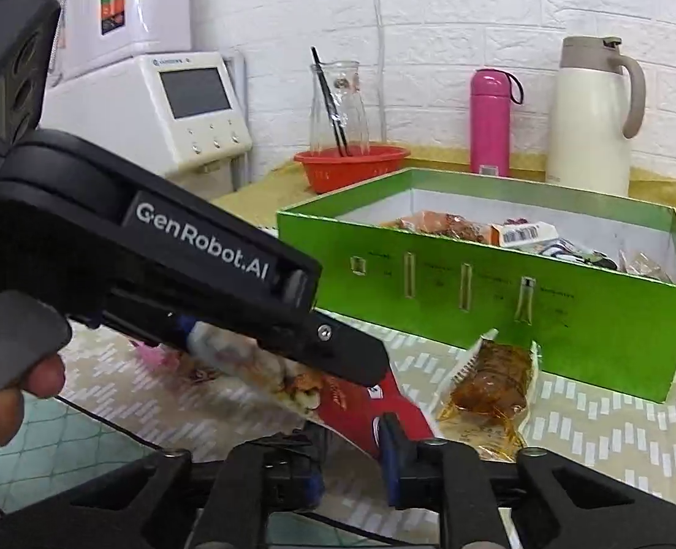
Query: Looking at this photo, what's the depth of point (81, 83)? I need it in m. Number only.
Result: 0.752
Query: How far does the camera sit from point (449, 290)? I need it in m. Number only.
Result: 0.264
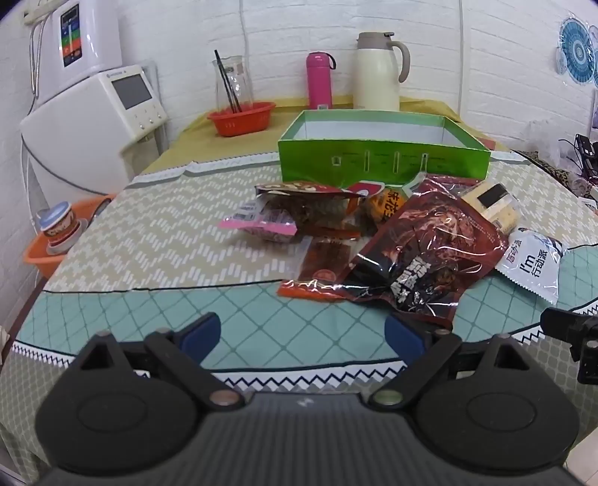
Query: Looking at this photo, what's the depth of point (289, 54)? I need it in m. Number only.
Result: 0.658
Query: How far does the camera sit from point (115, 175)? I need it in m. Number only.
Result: 0.604
